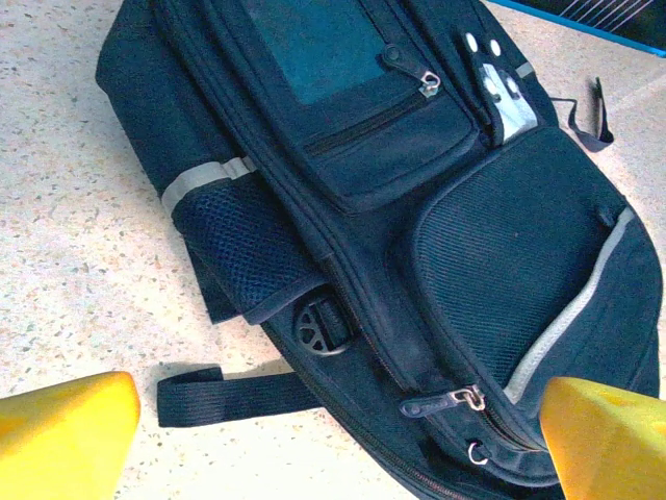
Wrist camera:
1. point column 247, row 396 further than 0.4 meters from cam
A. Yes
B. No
B
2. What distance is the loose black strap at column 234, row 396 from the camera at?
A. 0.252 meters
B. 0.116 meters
A
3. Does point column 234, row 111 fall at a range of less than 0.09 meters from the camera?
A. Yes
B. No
B
